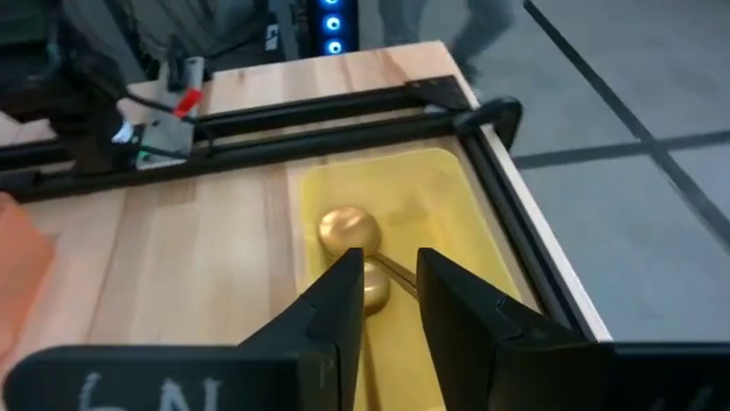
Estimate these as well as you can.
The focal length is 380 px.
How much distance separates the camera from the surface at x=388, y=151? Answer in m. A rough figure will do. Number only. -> 0.40
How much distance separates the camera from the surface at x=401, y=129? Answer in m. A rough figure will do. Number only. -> 0.40
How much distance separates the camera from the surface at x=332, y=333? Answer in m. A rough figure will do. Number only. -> 0.06
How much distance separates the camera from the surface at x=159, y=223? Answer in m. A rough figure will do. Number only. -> 0.36
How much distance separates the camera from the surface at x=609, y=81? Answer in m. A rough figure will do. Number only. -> 1.82
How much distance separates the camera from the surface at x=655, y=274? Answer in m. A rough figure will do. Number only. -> 1.19
